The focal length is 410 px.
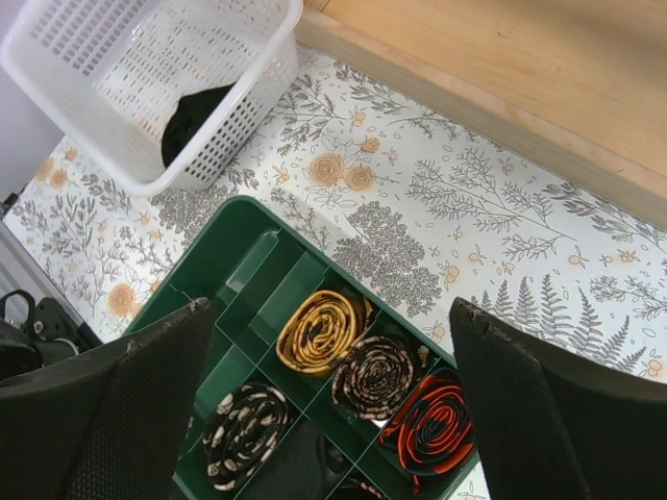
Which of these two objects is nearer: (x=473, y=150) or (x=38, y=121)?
(x=473, y=150)

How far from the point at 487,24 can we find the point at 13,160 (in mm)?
691

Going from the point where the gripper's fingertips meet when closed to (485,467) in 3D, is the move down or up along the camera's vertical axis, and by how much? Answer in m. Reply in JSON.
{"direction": "down", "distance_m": 0.040}

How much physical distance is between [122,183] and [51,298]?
9.86 inches

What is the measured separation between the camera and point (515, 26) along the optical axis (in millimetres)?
424

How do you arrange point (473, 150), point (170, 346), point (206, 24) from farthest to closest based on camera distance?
point (206, 24), point (473, 150), point (170, 346)

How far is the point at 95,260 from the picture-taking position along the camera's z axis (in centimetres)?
53.4

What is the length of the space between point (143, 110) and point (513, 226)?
490 mm

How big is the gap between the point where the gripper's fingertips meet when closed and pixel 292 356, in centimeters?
23.5

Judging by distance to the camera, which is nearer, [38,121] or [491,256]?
[491,256]

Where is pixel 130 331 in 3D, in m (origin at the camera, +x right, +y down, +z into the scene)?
(-0.198, 0.075, 0.396)

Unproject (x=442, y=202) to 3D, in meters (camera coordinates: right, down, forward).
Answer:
(0.111, -0.053, 0.418)

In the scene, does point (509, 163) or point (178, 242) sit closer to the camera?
point (509, 163)

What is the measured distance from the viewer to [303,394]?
1.215 ft

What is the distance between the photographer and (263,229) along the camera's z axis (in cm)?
45.5

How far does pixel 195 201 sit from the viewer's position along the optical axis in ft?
1.661

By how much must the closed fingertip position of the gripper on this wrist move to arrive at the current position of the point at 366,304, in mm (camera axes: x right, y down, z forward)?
(32, 28, 233)

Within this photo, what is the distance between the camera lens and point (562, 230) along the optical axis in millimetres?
381

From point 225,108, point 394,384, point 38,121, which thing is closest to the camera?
point 394,384

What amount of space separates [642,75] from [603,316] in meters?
0.230

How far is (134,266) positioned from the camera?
0.514m

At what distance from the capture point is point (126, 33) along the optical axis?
57.9 cm

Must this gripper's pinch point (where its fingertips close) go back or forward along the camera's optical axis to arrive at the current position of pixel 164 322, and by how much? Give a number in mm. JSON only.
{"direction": "back", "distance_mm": 32}

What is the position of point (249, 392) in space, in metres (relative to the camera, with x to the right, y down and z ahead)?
(-0.076, 0.123, 0.366)

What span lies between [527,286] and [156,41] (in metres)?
0.575

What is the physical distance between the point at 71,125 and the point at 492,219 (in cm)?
45.9

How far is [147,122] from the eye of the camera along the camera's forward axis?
546 mm
